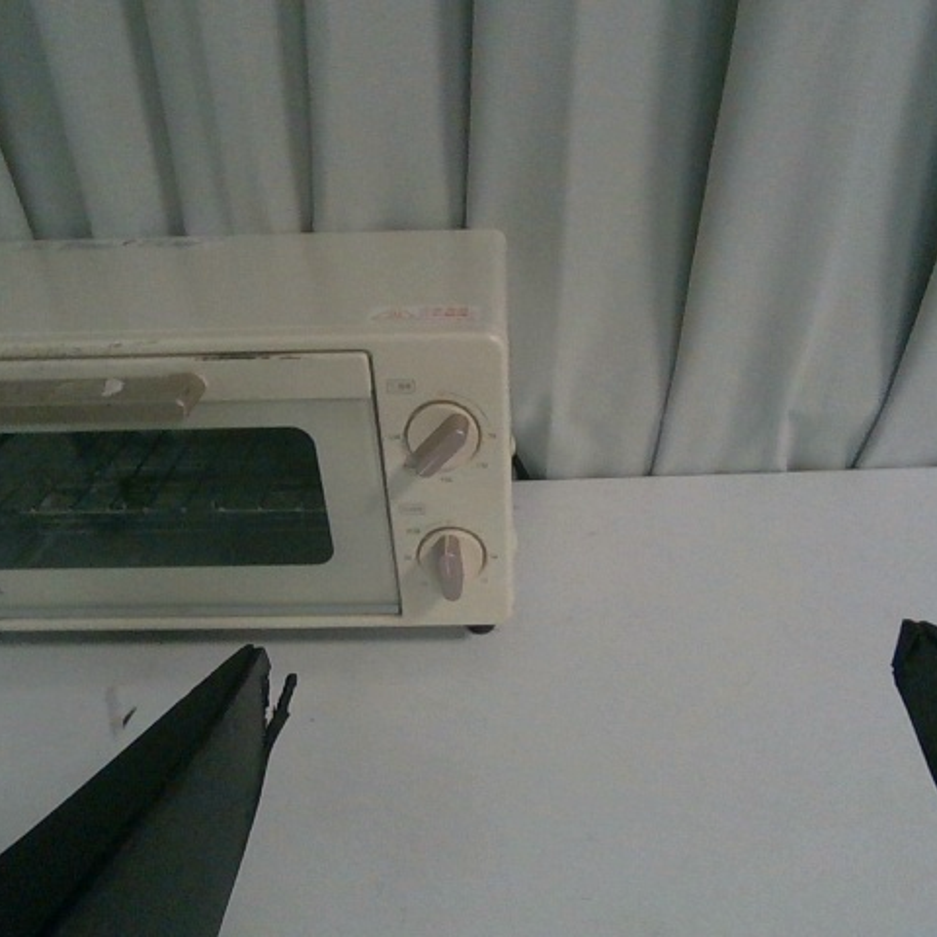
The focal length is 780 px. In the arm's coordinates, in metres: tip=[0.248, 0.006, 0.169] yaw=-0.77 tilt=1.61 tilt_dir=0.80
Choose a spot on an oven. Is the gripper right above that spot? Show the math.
Oven: pixel (188, 422)
Going straight down, the gripper lands: below the picture
Gap right in the picture ≈ -0.157 m
Gap up in the picture ≈ 0.270 m
Picture right, in the arm's axes = (cos(yaw), sin(yaw)) = (cos(-0.77), sin(-0.77)) = (0.718, -0.696)
Picture up, in the arm's axes = (-sin(yaw), cos(yaw)) = (0.696, 0.718)
Move = gap right · picture right + gap up · picture up = -0.157 · (0.718, -0.696) + 0.270 · (0.696, 0.718) = (0.075, 0.303) m
New position = tip + move = (0.248, 0.006) + (0.075, 0.303) = (0.323, 0.309) m
Length of the move = √(0.075² + 0.303²) = 0.312 m
Lined up (within 0.02 m)? 0.312 ≥ 0.02, so no
